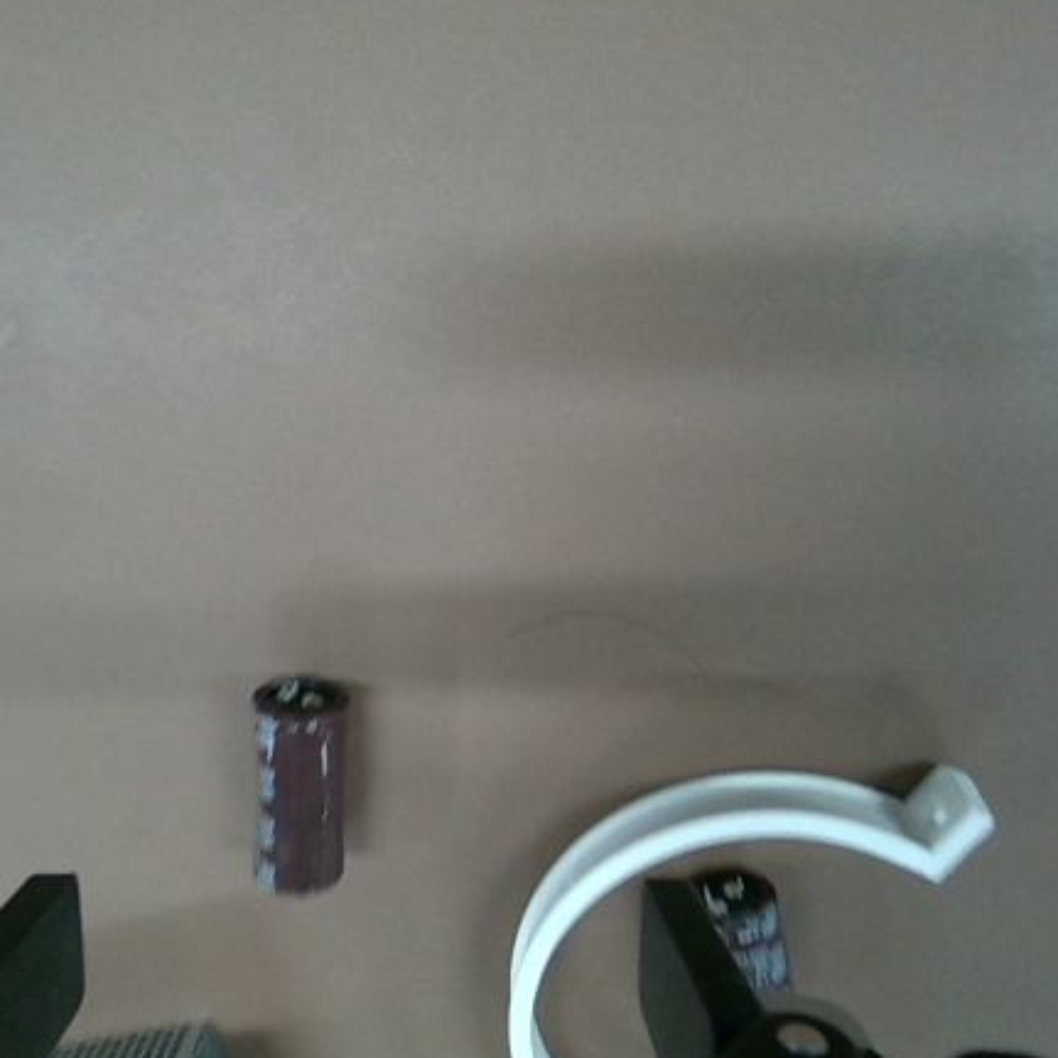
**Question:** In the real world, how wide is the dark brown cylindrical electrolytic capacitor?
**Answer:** It's about 2.6 cm across.

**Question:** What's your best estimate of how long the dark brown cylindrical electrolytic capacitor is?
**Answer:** I'd say 6.7 cm.

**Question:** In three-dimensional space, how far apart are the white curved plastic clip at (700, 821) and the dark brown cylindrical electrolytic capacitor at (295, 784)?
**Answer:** ~11.9 cm

